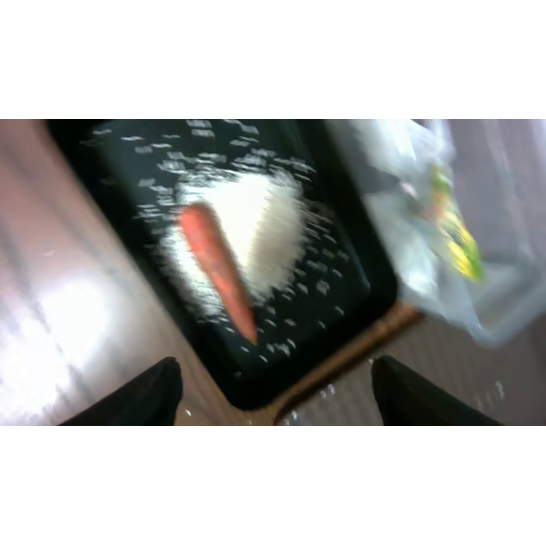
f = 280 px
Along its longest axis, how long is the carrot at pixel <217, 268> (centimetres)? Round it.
Approx. 13 cm
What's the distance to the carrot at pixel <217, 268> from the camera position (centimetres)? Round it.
Approx. 23 cm
